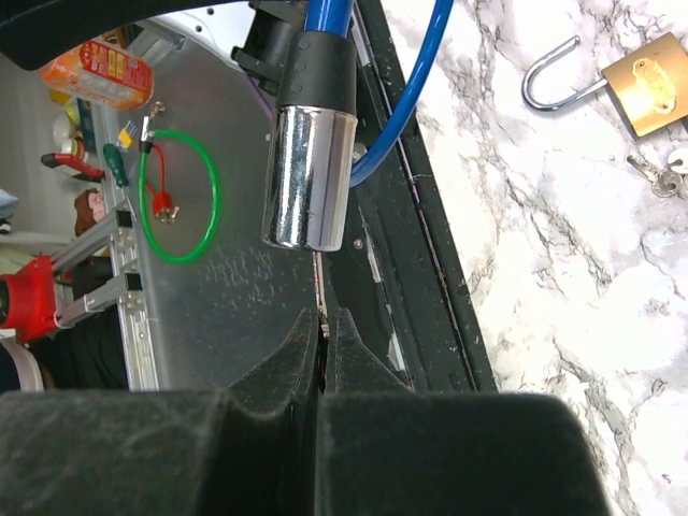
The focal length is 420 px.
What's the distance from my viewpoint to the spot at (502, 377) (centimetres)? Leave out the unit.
39
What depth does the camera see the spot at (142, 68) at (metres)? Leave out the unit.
0.69
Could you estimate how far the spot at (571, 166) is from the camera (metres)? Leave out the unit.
0.37
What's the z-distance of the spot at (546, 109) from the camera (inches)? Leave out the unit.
15
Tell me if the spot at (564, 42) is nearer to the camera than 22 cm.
nope
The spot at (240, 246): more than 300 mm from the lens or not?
yep
